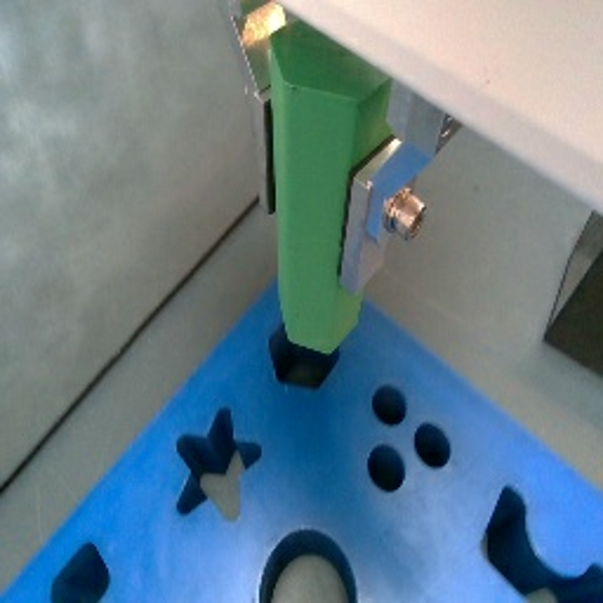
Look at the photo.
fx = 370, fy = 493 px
estimated depth of point <31, 533> (m): 0.224
less depth (point <279, 448> vs point <126, 241>): point <279, 448>
camera depth of point <74, 349> (m): 0.260
point <474, 175> z-depth (m): 0.357
range to point <484, 269> (m): 0.303
point <60, 420> distance from viewpoint (m): 0.255
dist point <60, 420> to point <279, 448> (m): 0.167
